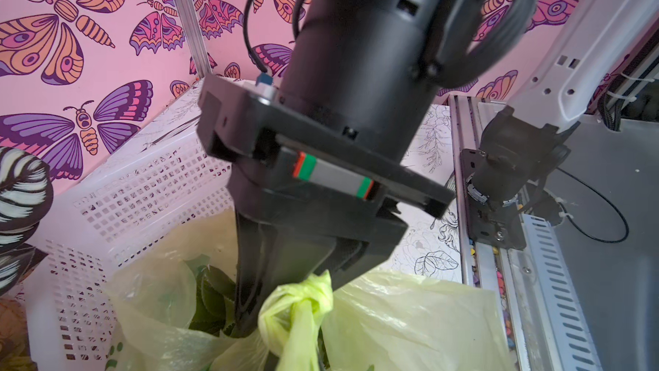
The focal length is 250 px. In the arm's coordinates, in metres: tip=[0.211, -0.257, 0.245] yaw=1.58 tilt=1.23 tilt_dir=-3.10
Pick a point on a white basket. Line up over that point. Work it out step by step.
White basket: at (106, 220)
Spot straight below the gripper: (295, 332)
Gap right in the image ≈ -0.296 m
Gap up in the image ≈ 0.199 m
Image right, in the arm's axes = (cos(yaw), sin(yaw)) = (cos(1.58), sin(1.58)) = (-0.009, 1.000)
Image up, in the arm's axes = (-sin(yaw), cos(yaw)) = (-1.000, -0.009)
Move = gap right × image right + gap up × image up = -0.296 × (-0.009, 1.000) + 0.199 × (-1.000, -0.009) = (-0.196, -0.298) m
Target = tip + move = (0.211, -0.257) + (-0.196, -0.298) = (0.015, -0.555) m
Length of the move = √((-0.196)² + (-0.298)²) = 0.357 m
Lined up before the move (within 0.02 m)? 0.357 ≥ 0.02, so no
